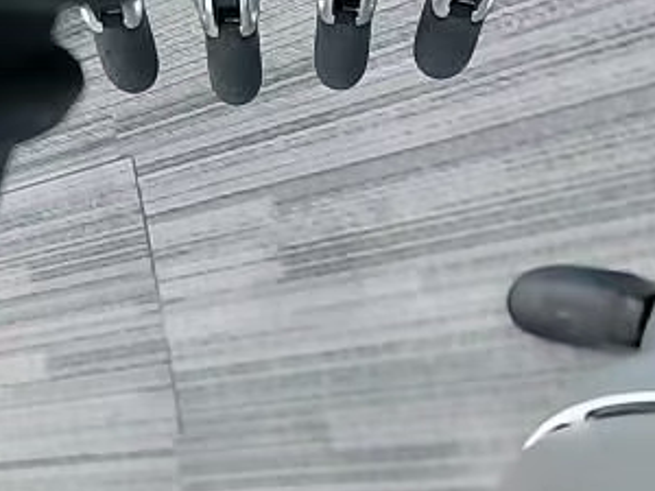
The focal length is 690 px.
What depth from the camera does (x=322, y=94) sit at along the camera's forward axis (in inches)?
25.86

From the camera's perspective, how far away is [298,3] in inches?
25.99

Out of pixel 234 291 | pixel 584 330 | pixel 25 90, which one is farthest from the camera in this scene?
pixel 234 291

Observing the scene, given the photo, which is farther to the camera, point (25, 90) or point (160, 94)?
point (160, 94)

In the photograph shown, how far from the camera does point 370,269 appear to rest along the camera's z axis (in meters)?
0.65

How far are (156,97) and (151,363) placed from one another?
0.937 feet

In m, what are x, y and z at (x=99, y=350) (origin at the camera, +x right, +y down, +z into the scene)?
(-0.255, 0.117, 0.748)

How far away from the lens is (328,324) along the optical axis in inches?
26.36

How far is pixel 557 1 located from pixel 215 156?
0.33 metres

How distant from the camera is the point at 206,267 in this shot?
703 mm

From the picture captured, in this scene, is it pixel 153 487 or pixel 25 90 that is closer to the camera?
pixel 25 90

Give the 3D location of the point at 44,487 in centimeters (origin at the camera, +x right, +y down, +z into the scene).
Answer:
(-33.4, 28.8, 78.3)

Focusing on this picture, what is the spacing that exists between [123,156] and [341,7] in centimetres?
60.6

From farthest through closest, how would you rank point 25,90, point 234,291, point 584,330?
1. point 234,291
2. point 584,330
3. point 25,90

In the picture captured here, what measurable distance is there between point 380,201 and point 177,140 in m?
0.22

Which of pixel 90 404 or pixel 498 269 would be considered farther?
pixel 90 404

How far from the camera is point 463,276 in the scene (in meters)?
0.63

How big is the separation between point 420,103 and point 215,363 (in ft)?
1.06

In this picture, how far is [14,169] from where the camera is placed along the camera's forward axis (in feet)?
2.53

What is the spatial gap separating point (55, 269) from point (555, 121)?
533 mm

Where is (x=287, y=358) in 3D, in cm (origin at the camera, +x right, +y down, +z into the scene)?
(-4.1, 11.1, 68.4)

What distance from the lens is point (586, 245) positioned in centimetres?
60.3

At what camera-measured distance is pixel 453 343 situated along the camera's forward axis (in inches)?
25.12
